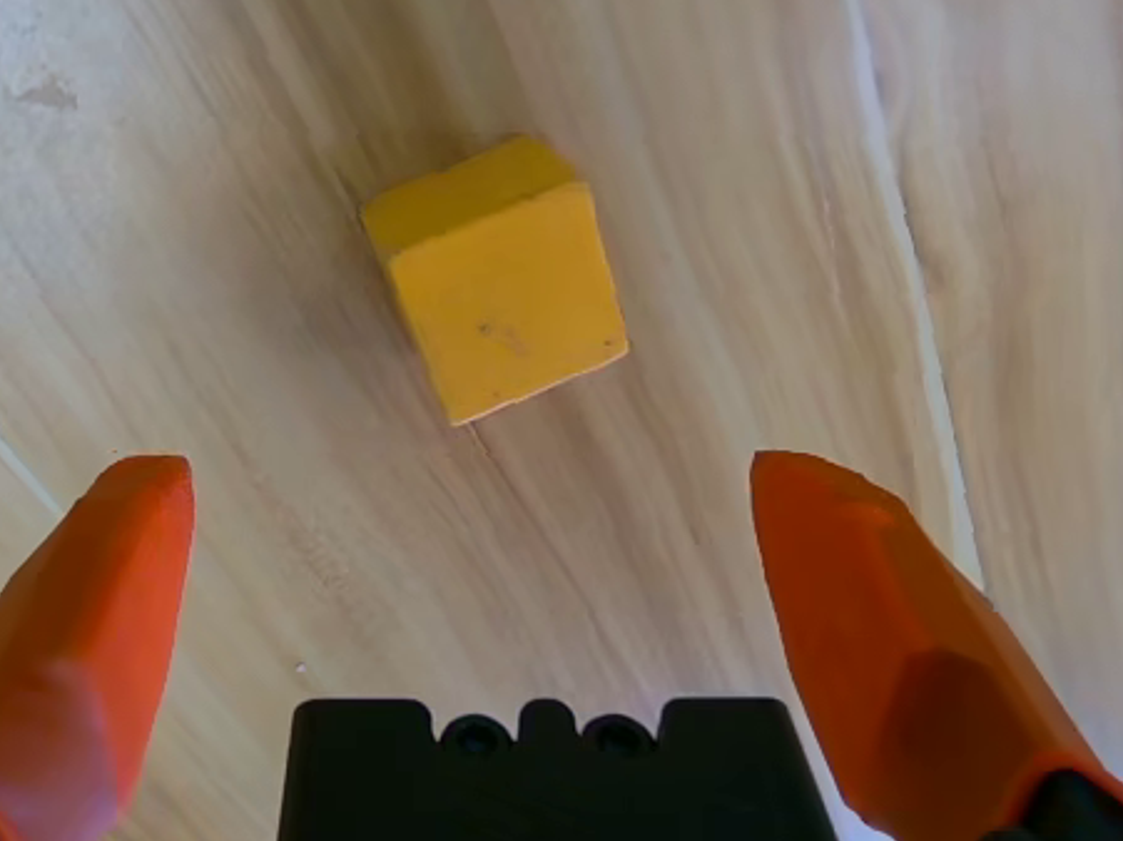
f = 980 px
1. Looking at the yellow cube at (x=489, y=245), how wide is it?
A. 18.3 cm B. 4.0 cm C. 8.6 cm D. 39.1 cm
B.
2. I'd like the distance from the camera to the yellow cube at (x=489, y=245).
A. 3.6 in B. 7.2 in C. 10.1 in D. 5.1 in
B.
